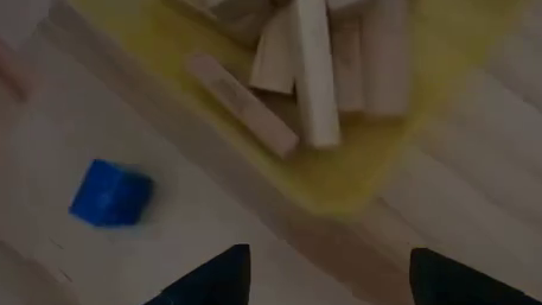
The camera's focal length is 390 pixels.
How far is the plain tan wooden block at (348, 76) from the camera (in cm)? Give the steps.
Real span ≈ 4.5 cm
Endpoints: (345, 22), (351, 112)
Span in the image = √((351 − 345)² + (112 − 22)²) = 90 px
Distance = focal length × real span ÷ span in the image = 390 × 4.5 ÷ 90 = 19.5 cm
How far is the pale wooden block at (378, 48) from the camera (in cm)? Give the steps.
Real span ≈ 2.6 cm
Endpoints: (361, 49), (410, 47)
Span in the image = √((410 − 361)² + (49 − 47)²) = 49 px
Distance = focal length × real span ÷ span in the image = 390 × 2.6 ÷ 49 = 20.7 cm
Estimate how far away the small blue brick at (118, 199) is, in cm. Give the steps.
Real span ≈ 3.4 cm
Endpoints: (83, 183), (142, 211)
Span in the image = √((142 − 83)² + (211 − 183)²) = 65 px
Distance = focal length × real span ÷ span in the image = 390 × 3.4 ÷ 65 = 20.4 cm
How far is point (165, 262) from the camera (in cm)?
22.4
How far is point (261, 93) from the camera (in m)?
0.215
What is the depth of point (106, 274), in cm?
22.7
